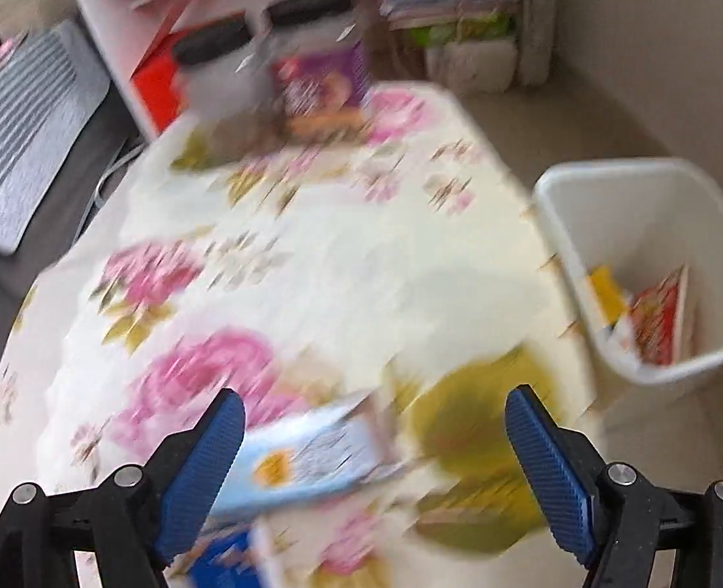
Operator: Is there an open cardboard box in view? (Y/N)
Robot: N.
Operator: I'm checking: point [557, 225] further than 51 cm from the camera? (Y/N)
Robot: N.
Operator: Give the pixel coordinates of the light blue packet.
Robot: [312, 459]
Operator: Which has more distance from the camera: the floral-cloth table at pixel [319, 263] or point [653, 446]?
Robot: point [653, 446]
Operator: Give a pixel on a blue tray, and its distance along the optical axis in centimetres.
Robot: Not in the image.
Operator: nearer the camera? point [219, 151] or the red box
Robot: point [219, 151]
Operator: In terms of distance to the camera, which is greater: point [122, 23] or point [511, 325]?
Robot: point [122, 23]
